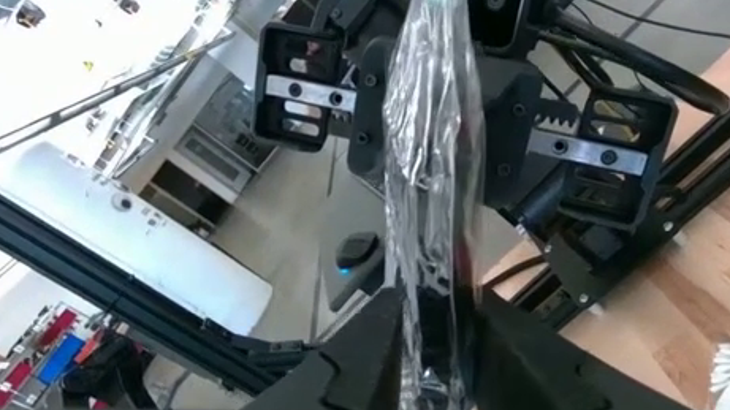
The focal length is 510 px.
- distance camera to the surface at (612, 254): 51.4 centimetres.
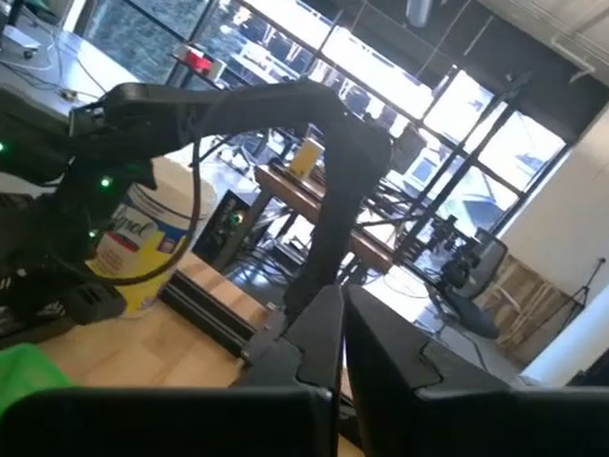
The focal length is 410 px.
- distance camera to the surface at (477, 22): 408.8 centimetres.
